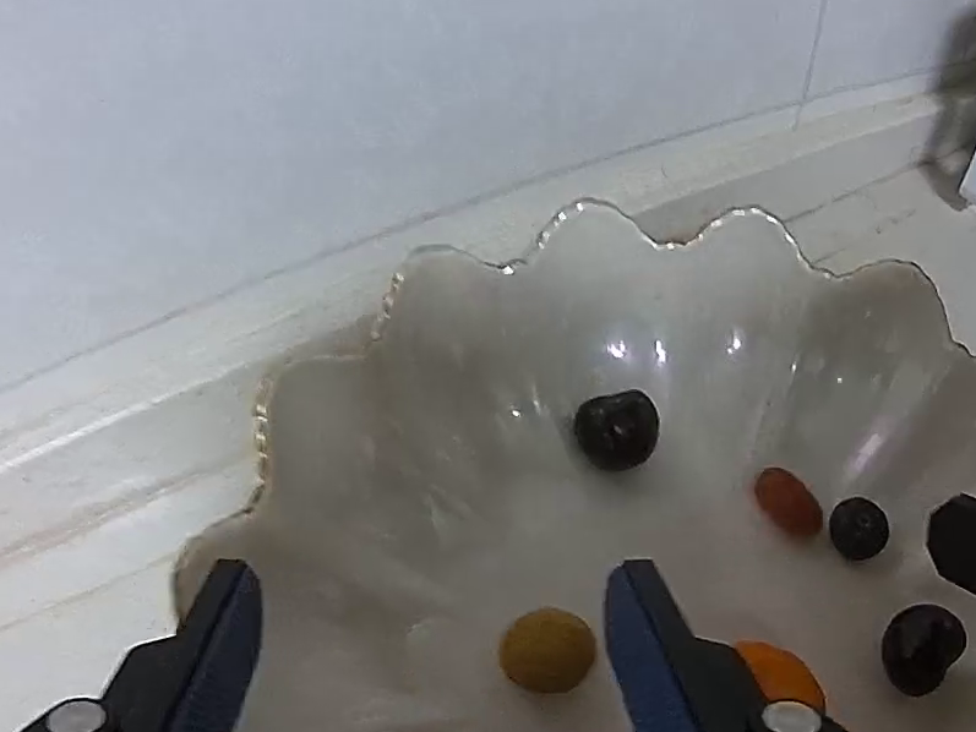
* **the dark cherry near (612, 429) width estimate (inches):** 1.2
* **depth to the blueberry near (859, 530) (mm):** 223
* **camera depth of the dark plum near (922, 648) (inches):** 7.2
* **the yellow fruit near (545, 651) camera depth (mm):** 205
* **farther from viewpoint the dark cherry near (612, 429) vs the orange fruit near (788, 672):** dark cherry
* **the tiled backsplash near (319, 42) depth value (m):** 0.199
